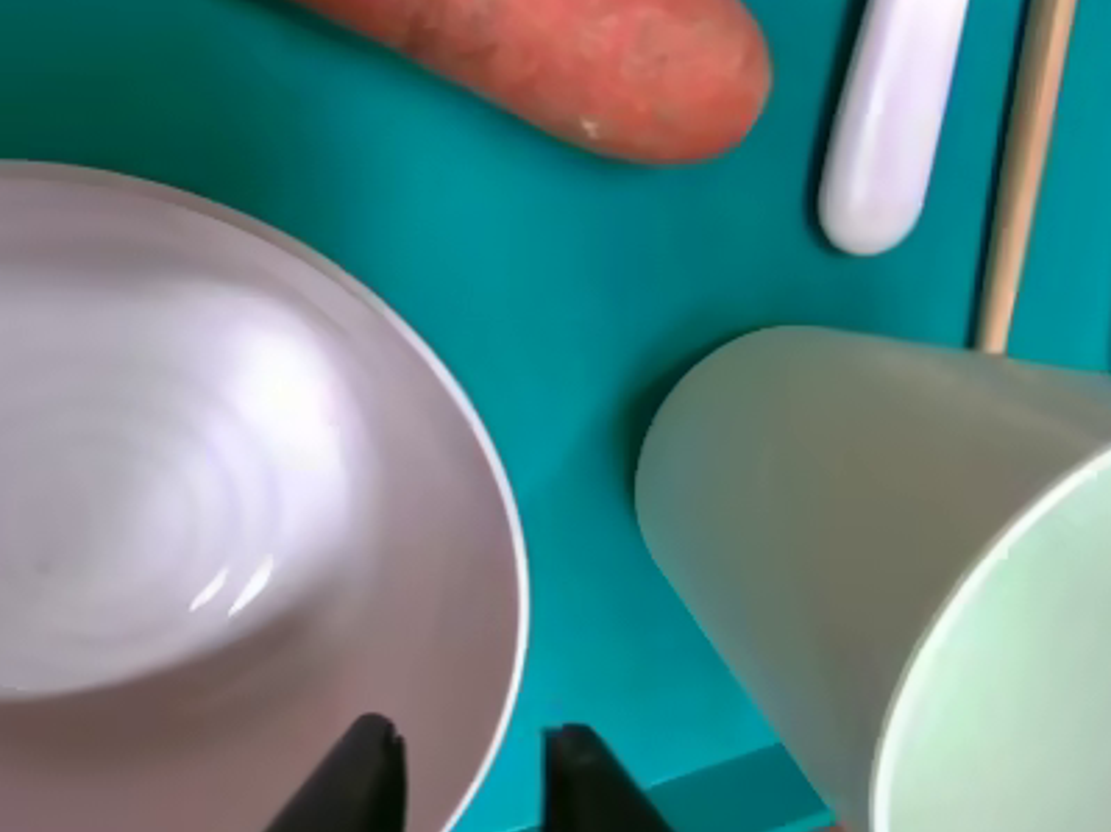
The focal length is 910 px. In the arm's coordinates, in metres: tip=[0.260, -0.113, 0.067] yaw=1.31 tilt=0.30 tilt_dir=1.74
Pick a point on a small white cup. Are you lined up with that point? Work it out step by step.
Small white cup: pixel (948, 474)
Going straight down, the gripper lands at: (371, 531)
Gap right in the picture ≈ 0.060 m
Gap up in the picture ≈ 0.025 m
Picture right, in the arm's axes = (cos(yaw), sin(yaw)) = (cos(1.31), sin(1.31)) = (0.258, 0.966)
Picture up, in the arm's axes = (-sin(yaw), cos(yaw)) = (-0.966, 0.258)
Move = gap right × picture right + gap up × picture up = 0.060 × (0.258, 0.966) + 0.025 × (-0.966, 0.258) = (-0.009, 0.064) m
Goal = tip + move = (0.260, -0.113) + (-0.009, 0.064) = (0.251, -0.049) m
Distance to move = √((-0.009)² + 0.064²) = 0.065 m
Lined up (within 0.02 m)? 0.065 ≥ 0.02, so no
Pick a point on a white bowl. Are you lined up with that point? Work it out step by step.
White bowl: pixel (32, 449)
Going straight down, the gripper lands at: (371, 531)
Gap right in the picture ≈ -0.052 m
Gap up in the picture ≈ 0.015 m
Picture right, in the arm's axes = (cos(yaw), sin(yaw)) = (cos(1.31), sin(1.31)) = (0.258, 0.966)
Picture up, in the arm's axes = (-sin(yaw), cos(yaw)) = (-0.966, 0.258)
Move = gap right × picture right + gap up × picture up = -0.052 × (0.258, 0.966) + 0.015 × (-0.966, 0.258) = (-0.028, -0.046) m
Goal = tip + move = (0.260, -0.113) + (-0.028, -0.046) = (0.232, -0.159) m
Distance to move = √((-0.028)² + (-0.046)²) = 0.054 m
Lined up (within 0.02 m)? 0.054 ≥ 0.02, so no
